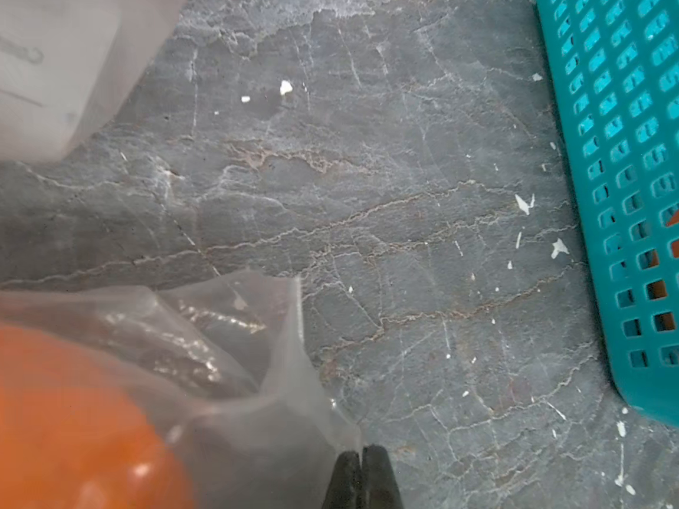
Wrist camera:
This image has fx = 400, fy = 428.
Query: What's the camera's distance to the spot at 323,251? Tell me briefly.
Result: Approximately 13.4 cm.
Query: Check whether the distance from the camera to the spot at 226,43 exceeds 25 cm. Return a boolean.
Result: false
Query: Would you say the spot at 652,317 sits under 8 cm away from the camera? Return a boolean.
Result: false
